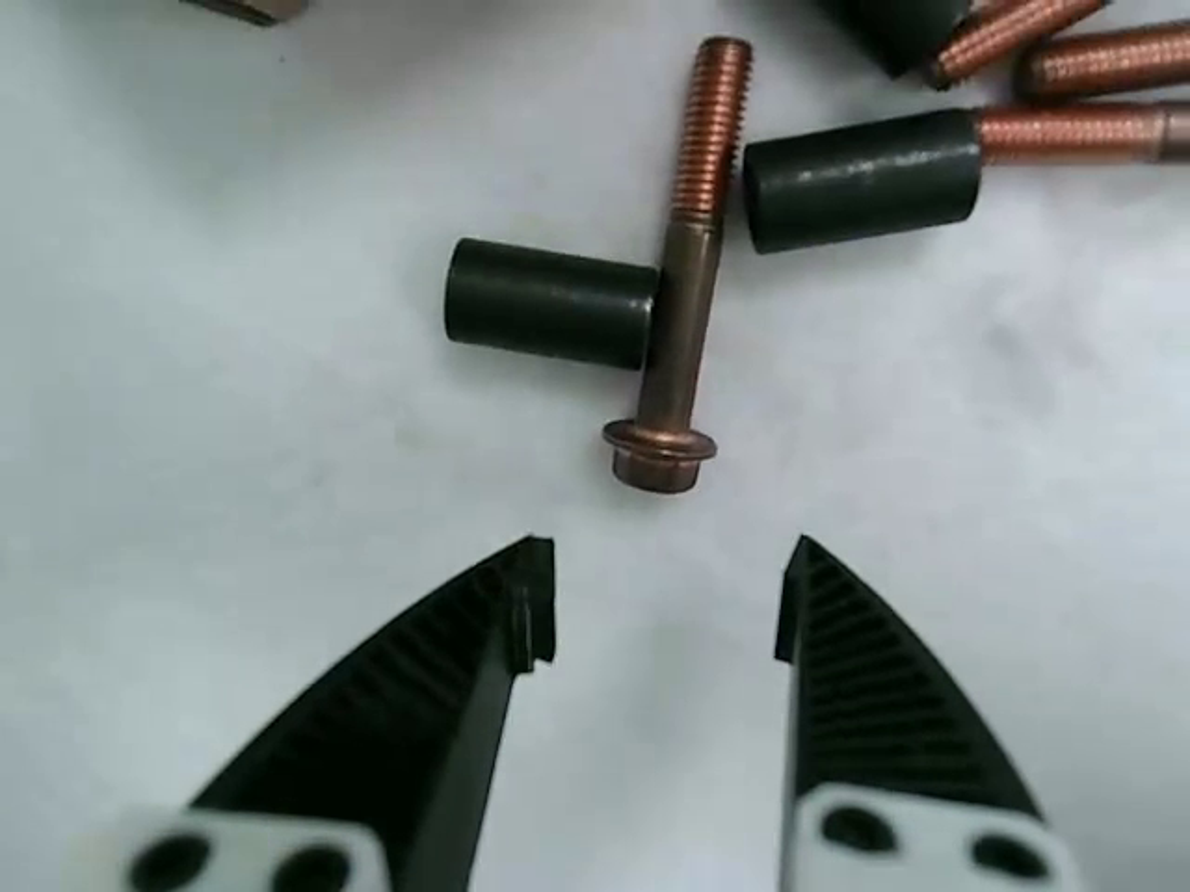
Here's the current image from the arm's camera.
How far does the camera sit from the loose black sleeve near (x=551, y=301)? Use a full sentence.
Along the camera's viewing axis, the loose black sleeve near (x=551, y=301) is 14.0 centimeters out.

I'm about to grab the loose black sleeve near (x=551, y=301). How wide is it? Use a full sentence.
The loose black sleeve near (x=551, y=301) is approximately 1.8 centimeters in width.

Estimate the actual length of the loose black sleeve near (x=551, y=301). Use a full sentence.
The longest side of the loose black sleeve near (x=551, y=301) is approximately 3.4 centimeters.

